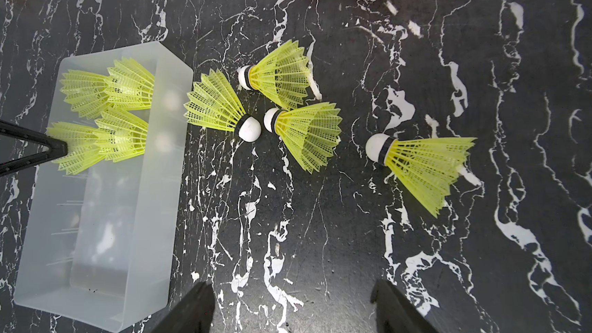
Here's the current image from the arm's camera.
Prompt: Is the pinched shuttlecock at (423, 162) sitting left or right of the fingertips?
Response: It's right for the pinched shuttlecock at (423, 162).

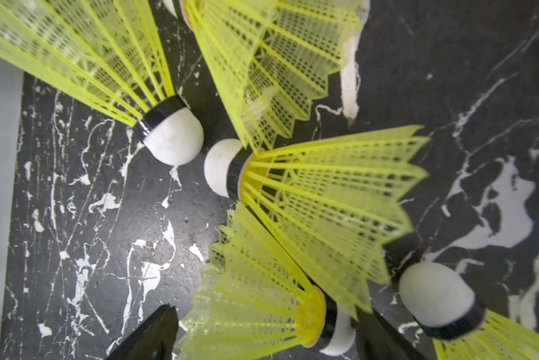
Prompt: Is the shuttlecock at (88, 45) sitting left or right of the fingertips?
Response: It's left for the shuttlecock at (88, 45).

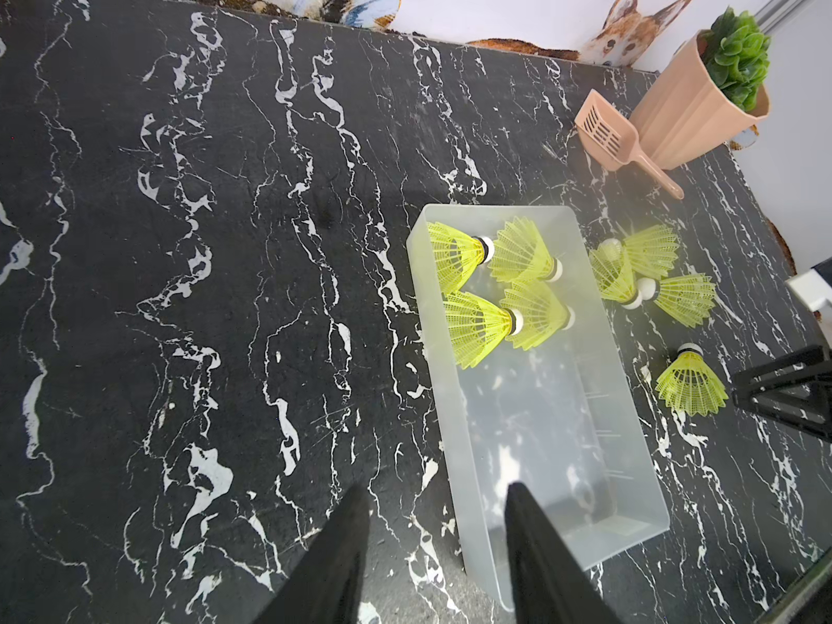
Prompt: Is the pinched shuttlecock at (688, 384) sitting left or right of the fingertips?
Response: It's right for the pinched shuttlecock at (688, 384).

